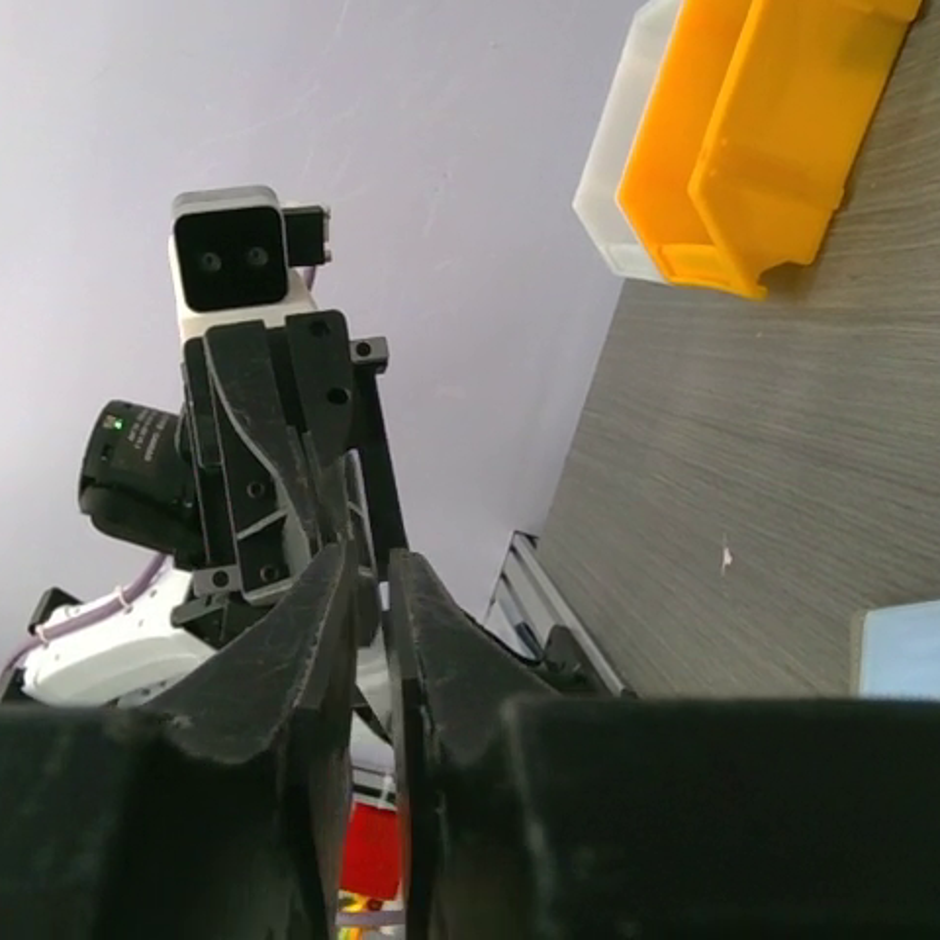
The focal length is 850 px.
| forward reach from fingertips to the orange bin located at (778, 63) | 32 centimetres |
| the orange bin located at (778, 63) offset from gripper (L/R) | 19 centimetres right |
